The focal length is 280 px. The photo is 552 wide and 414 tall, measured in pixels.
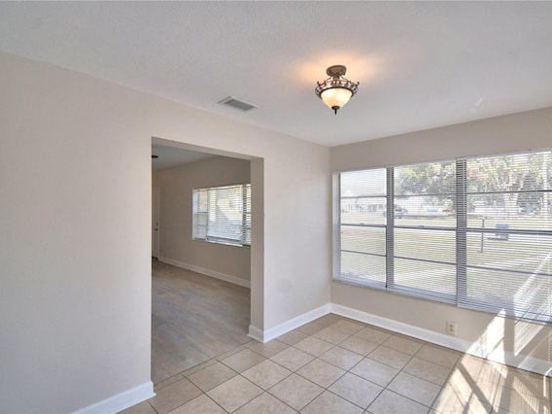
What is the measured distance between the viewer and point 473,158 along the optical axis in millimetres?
2950

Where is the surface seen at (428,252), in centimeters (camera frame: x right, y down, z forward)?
(188, 56, 331)

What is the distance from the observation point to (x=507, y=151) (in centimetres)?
271

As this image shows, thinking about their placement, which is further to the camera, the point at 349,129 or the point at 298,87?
the point at 349,129

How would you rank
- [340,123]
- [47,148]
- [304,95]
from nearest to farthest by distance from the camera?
[47,148], [304,95], [340,123]

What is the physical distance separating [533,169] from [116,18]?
3615 millimetres

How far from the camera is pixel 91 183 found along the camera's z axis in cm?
213

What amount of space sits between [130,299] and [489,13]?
9.93 feet

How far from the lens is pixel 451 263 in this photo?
3124 millimetres

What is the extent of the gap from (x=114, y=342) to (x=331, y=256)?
298cm

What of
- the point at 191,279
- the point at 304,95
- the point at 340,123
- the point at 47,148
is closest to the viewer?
the point at 47,148

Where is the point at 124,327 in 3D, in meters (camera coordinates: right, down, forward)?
(-1.21, 0.97, 2.28)

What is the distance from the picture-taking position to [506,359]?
2691 mm

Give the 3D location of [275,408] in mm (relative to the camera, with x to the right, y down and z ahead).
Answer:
(1, 1601, 2189)

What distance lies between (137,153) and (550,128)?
12.4 feet

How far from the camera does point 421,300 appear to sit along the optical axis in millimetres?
3309

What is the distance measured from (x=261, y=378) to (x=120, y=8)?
2.93 metres

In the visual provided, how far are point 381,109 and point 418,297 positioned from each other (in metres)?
2.31

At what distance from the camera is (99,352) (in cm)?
215

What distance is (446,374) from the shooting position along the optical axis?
8.38 ft

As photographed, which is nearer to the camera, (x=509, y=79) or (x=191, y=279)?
(x=509, y=79)

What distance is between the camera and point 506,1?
1271mm

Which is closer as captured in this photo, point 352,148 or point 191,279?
point 352,148
